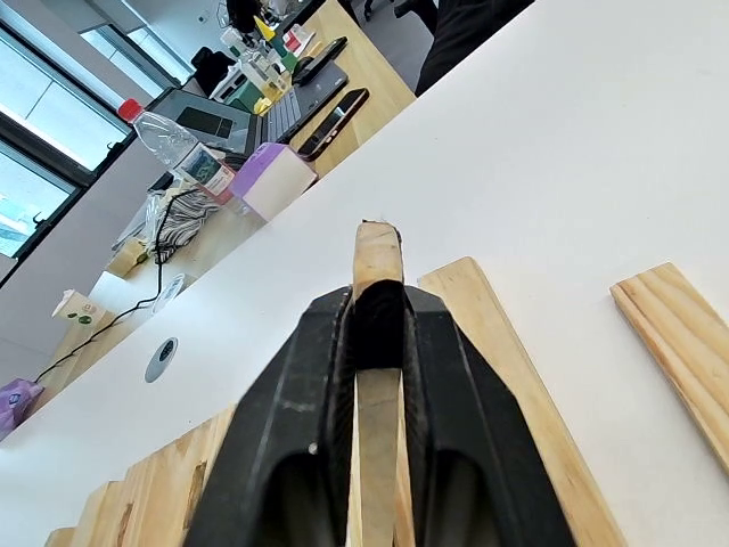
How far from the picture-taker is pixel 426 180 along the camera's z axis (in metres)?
0.307

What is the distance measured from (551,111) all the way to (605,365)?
198 mm

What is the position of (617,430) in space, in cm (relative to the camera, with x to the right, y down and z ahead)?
(9.3, 5.6, 13.2)

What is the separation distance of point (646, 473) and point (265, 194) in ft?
1.505

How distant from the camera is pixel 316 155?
555mm

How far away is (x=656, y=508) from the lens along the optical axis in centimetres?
11.4

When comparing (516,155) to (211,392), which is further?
(211,392)

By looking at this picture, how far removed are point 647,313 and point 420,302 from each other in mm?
114

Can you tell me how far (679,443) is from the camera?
0.390ft

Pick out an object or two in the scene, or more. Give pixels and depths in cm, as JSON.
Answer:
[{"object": "legs", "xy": [502, 342], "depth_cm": 15.5}]

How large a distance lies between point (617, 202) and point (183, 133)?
0.591 metres

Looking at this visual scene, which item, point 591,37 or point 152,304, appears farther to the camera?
point 152,304

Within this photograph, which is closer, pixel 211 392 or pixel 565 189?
pixel 565 189

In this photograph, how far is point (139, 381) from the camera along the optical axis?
0.452 meters

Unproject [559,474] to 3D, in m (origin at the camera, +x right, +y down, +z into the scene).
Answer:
(0.063, 0.065, 0.118)

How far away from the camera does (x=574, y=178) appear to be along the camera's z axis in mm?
211

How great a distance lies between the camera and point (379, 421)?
10.1cm

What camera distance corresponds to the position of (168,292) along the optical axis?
0.617 metres
